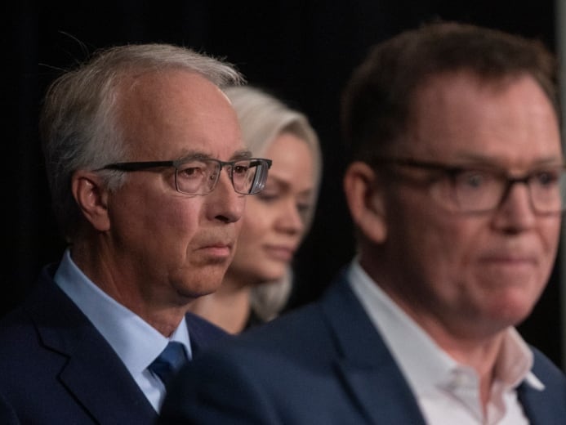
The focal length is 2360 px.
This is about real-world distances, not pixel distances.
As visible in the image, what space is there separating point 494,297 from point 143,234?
1673 millimetres

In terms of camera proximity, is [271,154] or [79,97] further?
[271,154]

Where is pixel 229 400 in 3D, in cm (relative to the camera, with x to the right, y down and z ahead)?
(-6, 22, 280)

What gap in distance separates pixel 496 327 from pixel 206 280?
4.92 feet

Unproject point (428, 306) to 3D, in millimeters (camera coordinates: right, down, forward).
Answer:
(182, 117, 2955)

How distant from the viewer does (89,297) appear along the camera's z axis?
4.40m

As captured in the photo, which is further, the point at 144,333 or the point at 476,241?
the point at 144,333

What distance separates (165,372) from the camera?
443 centimetres

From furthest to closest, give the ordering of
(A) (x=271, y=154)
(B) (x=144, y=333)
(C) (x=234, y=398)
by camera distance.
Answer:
(A) (x=271, y=154), (B) (x=144, y=333), (C) (x=234, y=398)

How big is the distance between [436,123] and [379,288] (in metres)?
0.27

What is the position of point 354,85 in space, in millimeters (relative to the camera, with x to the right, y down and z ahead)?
(95, -169, 3143)

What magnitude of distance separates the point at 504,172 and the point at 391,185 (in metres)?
0.17

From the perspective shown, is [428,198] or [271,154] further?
[271,154]

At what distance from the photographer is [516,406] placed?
3221 millimetres

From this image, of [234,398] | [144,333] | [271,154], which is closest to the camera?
[234,398]

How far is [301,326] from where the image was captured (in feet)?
10.0

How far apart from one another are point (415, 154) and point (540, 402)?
1.73ft

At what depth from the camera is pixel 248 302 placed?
7.18 m

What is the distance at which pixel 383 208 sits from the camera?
2985 mm

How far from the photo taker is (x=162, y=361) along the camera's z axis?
14.5 feet

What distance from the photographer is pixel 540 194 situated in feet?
9.49

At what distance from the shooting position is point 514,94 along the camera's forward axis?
9.66ft

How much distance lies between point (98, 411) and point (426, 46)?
1332 millimetres
